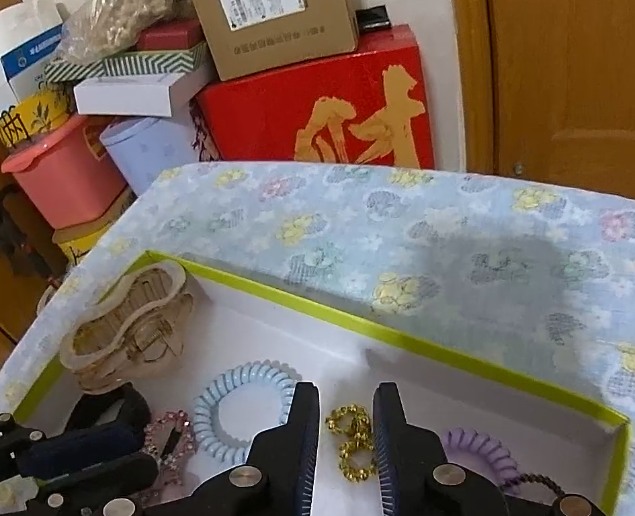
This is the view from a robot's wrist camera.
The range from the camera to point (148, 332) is 0.21 meters.
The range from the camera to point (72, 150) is 0.67 meters.
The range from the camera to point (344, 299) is 0.23 meters.
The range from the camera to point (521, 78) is 0.71 meters.
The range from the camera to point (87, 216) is 0.77 meters.
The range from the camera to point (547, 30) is 0.62 meters.
